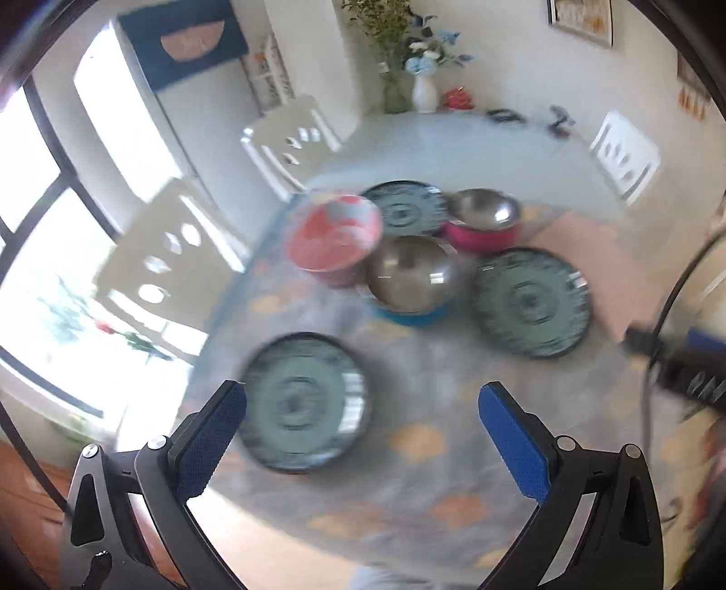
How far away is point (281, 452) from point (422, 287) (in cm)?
27.0

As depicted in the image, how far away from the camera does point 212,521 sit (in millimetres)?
241

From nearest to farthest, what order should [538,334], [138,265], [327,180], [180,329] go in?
[538,334]
[138,265]
[180,329]
[327,180]

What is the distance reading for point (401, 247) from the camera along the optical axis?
1.162ft

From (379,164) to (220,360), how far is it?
547 mm

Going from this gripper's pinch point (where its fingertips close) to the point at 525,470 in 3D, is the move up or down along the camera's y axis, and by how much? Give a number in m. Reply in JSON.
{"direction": "down", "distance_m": 0.017}

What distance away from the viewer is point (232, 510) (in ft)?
0.827

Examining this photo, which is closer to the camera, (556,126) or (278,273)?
(278,273)

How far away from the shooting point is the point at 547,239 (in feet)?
1.239

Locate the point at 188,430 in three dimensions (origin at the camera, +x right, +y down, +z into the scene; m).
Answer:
(-0.055, 0.041, 0.070)

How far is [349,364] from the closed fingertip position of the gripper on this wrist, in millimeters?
200

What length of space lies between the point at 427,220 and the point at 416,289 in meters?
0.165

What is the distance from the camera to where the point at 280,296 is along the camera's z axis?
421mm

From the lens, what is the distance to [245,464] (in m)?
0.286

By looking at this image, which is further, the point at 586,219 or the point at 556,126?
the point at 556,126

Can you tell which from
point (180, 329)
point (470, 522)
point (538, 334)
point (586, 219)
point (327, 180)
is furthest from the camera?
point (327, 180)

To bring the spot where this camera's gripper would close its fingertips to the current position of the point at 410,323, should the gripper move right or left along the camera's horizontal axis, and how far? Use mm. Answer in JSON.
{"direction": "right", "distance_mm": 58}

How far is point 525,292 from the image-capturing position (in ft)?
1.123

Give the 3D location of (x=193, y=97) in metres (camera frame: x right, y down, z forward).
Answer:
(-0.615, -0.754, 0.678)

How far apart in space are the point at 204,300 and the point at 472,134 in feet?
2.793

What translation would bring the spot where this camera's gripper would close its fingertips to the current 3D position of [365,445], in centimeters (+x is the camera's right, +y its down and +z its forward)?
(0.6, 12.2, 14.9)

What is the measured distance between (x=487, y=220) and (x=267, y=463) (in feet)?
1.500

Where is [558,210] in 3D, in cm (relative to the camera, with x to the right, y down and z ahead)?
(38.7, -18.1, 42.4)

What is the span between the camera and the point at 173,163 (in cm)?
73.7

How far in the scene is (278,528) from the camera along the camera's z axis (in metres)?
0.237

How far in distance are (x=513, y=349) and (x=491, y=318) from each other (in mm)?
51

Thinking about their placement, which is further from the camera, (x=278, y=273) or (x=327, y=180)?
(x=327, y=180)
